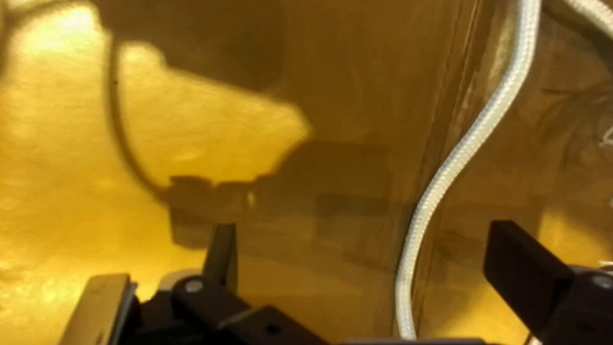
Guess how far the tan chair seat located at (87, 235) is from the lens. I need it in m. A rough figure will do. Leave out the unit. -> 0.19
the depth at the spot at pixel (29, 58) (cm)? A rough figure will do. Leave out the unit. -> 17
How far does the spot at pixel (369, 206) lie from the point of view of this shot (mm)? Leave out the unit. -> 190
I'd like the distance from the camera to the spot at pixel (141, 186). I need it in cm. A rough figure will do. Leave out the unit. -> 19
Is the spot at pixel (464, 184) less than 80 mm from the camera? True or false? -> false
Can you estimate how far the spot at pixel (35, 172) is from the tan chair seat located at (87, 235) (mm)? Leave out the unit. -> 33
